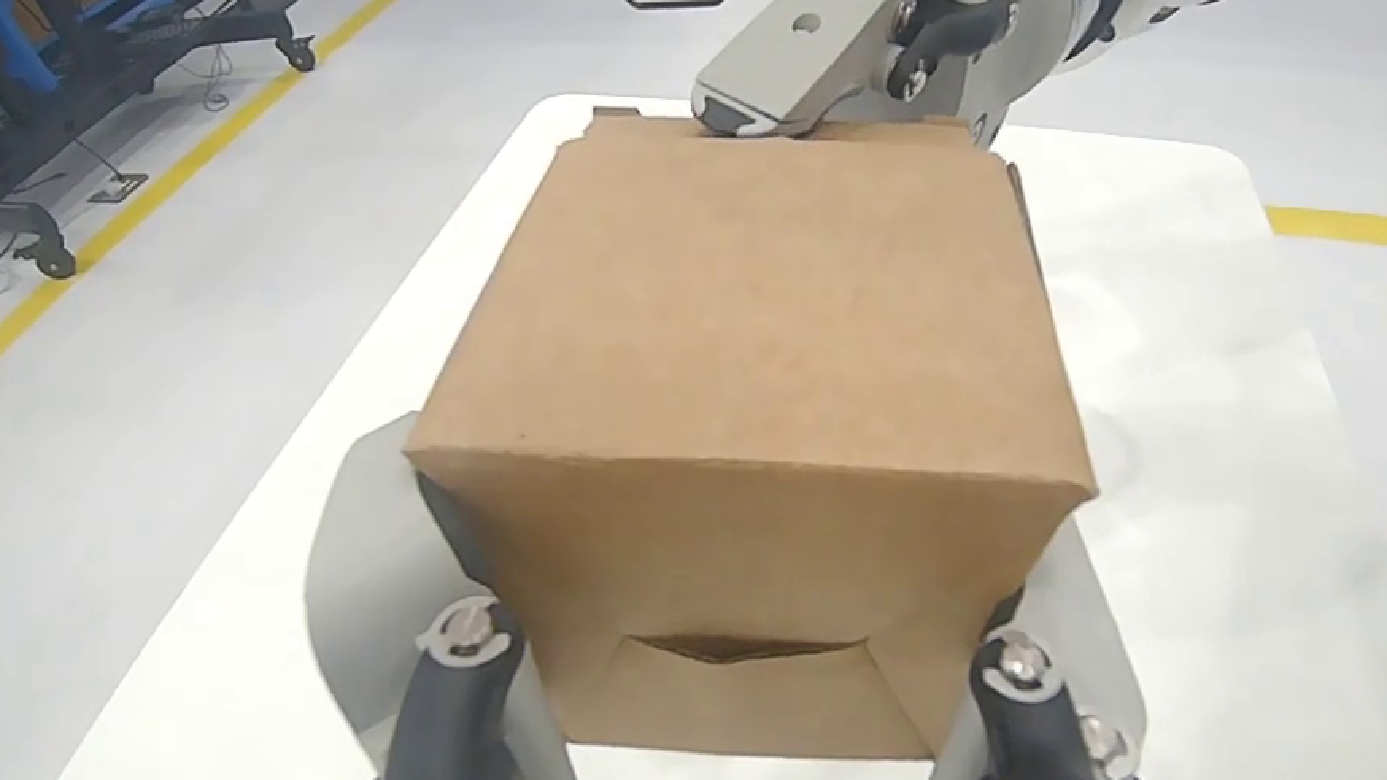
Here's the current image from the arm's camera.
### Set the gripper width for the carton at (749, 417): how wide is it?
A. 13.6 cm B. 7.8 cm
B. 7.8 cm

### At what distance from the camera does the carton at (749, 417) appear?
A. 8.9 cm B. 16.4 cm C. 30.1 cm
A. 8.9 cm

